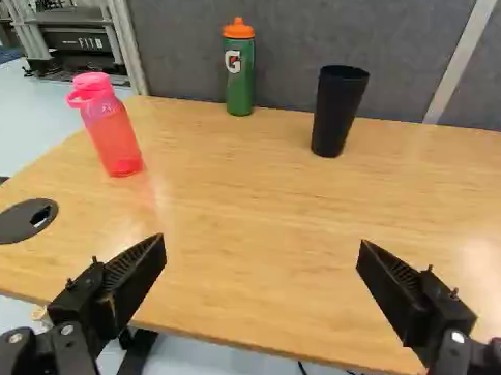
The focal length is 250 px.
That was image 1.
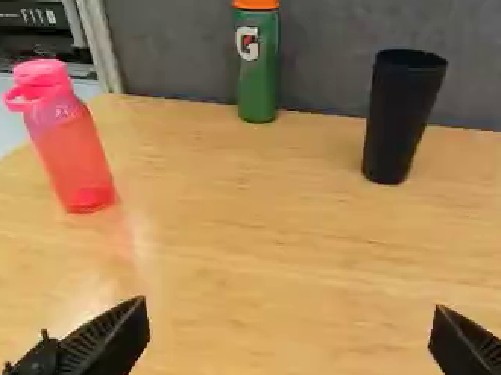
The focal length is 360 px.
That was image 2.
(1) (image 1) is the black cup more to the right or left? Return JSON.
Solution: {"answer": "right"}
